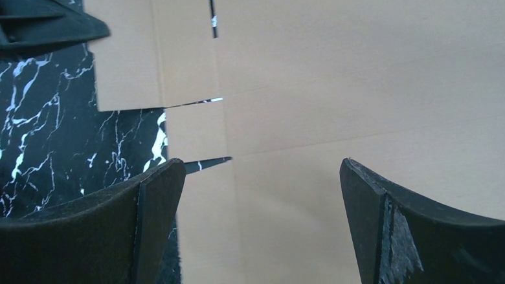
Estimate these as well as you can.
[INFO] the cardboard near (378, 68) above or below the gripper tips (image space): above
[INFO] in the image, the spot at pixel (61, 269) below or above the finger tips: below
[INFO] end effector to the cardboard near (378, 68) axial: 0.11 m
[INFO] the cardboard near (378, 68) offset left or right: 0.10 m right
